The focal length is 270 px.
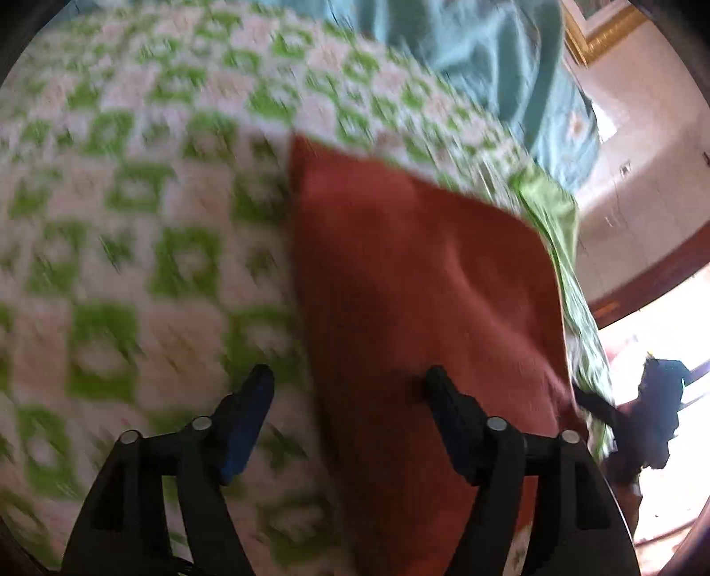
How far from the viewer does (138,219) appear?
0.398 ft

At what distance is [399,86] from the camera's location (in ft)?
0.910

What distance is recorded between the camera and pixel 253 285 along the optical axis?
153 mm

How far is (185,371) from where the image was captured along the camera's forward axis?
0.113m

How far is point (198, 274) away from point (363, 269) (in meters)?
0.092

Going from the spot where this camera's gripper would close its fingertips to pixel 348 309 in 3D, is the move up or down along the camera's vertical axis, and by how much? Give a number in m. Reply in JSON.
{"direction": "up", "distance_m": 0.028}

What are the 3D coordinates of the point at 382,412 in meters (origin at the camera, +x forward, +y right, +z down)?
(0.120, 0.015, 0.055)

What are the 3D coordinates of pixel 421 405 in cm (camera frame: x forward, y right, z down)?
(11.8, 3.4, 5.1)

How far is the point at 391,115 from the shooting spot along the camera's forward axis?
282 millimetres

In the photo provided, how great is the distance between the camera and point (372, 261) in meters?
0.149

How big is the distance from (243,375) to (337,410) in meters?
0.052

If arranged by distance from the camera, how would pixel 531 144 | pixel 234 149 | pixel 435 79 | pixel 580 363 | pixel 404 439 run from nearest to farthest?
pixel 404 439
pixel 234 149
pixel 435 79
pixel 580 363
pixel 531 144

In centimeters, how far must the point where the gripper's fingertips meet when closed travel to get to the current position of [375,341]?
1.8

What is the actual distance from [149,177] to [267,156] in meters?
0.093

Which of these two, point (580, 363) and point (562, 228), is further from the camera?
point (562, 228)

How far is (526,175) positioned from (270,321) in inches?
24.41

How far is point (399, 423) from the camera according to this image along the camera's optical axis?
0.380ft

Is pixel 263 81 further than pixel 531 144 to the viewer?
No

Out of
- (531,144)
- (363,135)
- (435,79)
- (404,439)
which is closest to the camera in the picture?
(404,439)

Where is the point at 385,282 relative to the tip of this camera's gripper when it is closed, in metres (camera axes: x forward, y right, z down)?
(0.013, 0.019, -0.043)

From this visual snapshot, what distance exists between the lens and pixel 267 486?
0.113 meters

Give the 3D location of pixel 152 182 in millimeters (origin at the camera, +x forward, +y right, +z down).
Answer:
(133, -129, -75)

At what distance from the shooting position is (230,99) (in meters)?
0.167

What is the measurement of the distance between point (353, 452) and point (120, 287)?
15.0 centimetres

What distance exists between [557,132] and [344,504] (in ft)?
2.619

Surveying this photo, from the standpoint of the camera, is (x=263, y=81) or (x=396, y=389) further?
(x=263, y=81)

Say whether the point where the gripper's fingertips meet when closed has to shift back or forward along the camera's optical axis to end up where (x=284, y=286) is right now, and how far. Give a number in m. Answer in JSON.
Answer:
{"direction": "forward", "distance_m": 0.033}
